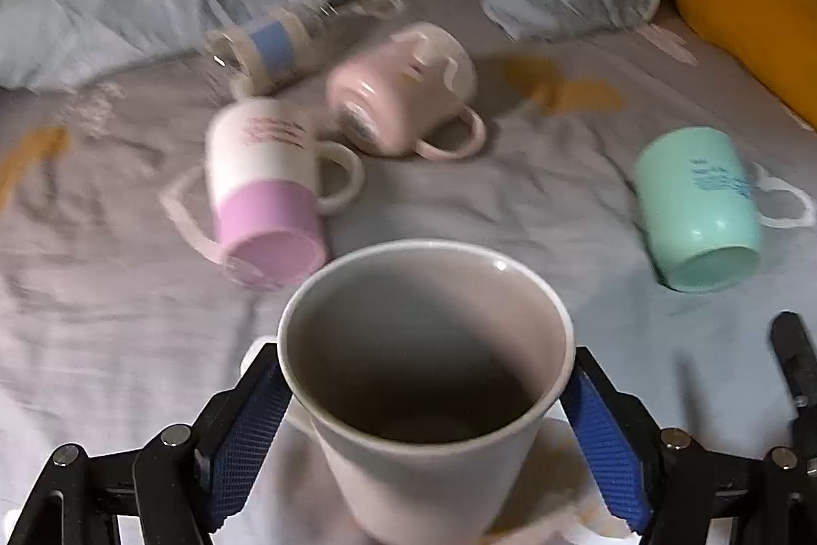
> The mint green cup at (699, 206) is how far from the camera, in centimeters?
21.8 cm
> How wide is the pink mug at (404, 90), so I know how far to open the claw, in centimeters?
11.0 cm
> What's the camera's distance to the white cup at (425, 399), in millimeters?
162 mm
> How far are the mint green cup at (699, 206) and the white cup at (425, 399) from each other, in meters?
0.197 m
